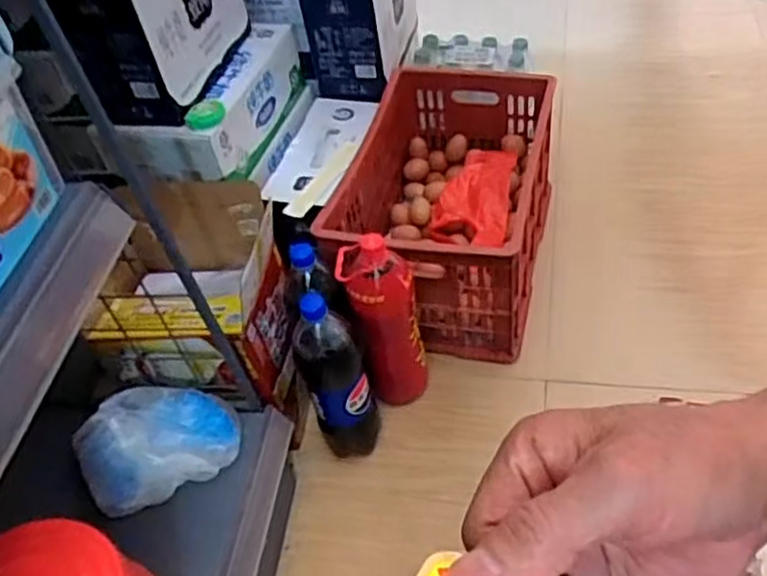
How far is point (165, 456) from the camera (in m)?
0.76
